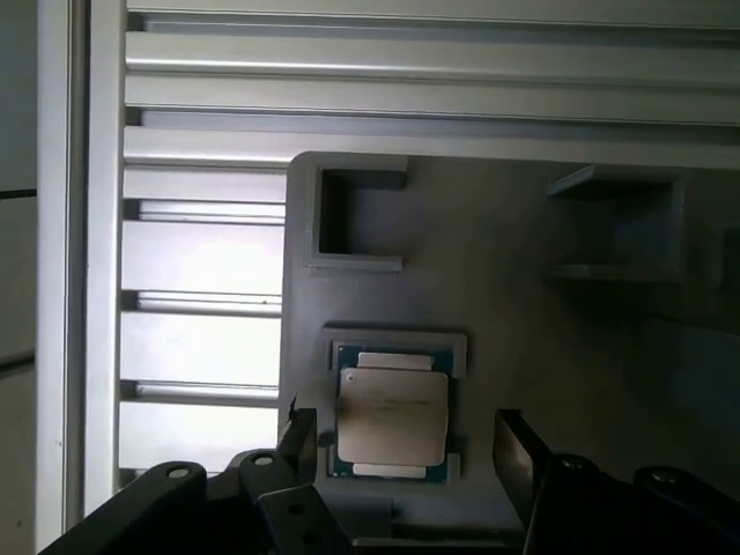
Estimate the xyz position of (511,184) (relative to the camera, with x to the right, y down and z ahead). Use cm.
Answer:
(5.8, -4.0, 18.7)

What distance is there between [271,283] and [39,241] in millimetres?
103

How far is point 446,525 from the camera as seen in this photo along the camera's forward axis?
0.194 metres

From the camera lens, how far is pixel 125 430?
0.201 metres

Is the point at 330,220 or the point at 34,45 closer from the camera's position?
the point at 330,220

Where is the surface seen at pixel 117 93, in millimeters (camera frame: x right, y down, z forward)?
(-109, -82, 195)

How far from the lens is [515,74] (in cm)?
19.2

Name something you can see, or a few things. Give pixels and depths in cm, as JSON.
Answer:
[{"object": "small flat square cpu", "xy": [391, 414], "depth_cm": 17.6}, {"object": "grey plastic fixture plate", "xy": [522, 323], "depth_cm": 18.9}]

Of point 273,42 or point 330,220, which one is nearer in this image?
point 330,220

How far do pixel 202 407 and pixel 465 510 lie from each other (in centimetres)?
12.2

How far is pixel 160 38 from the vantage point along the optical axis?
0.193 metres

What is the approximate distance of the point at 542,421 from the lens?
191mm

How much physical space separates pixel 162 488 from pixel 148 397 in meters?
0.127

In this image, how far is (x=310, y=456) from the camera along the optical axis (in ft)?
0.427

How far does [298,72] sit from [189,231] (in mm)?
83

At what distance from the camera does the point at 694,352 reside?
15.1cm

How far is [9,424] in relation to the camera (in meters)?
1.198

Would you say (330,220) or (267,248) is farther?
(267,248)
